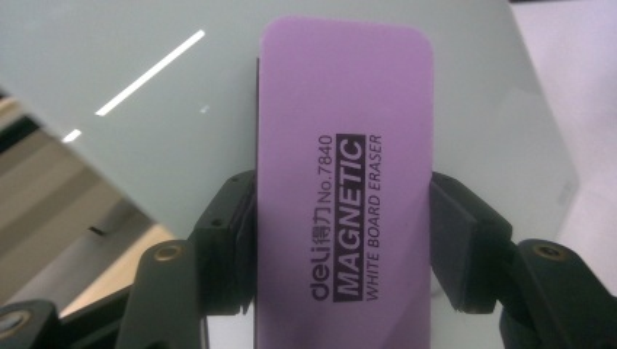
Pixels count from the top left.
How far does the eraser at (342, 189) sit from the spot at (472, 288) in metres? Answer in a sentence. That's roughly 0.037 m.
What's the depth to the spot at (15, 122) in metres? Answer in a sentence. I'd estimate 0.739 m.
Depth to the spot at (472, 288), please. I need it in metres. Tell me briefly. 0.071 m.
